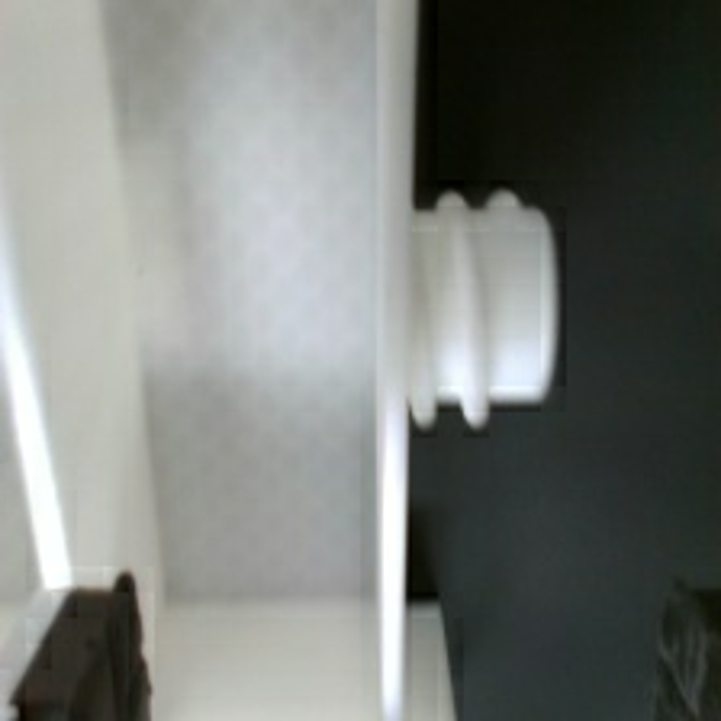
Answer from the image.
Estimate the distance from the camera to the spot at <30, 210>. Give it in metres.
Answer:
0.087 m
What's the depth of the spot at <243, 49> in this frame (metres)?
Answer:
0.110 m
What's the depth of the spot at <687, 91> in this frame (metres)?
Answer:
0.114 m
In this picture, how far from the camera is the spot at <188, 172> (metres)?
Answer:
0.116 m
